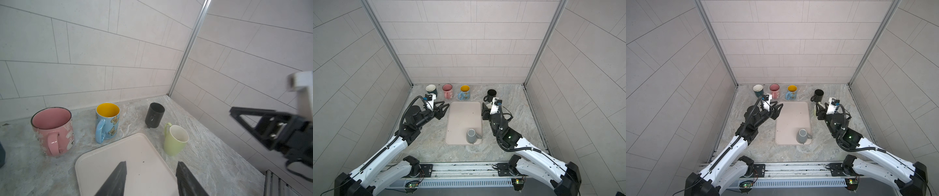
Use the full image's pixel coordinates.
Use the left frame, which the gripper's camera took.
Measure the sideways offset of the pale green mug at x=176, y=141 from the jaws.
3.9 inches right

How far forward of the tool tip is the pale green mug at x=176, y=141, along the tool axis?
roughly 9.6 inches

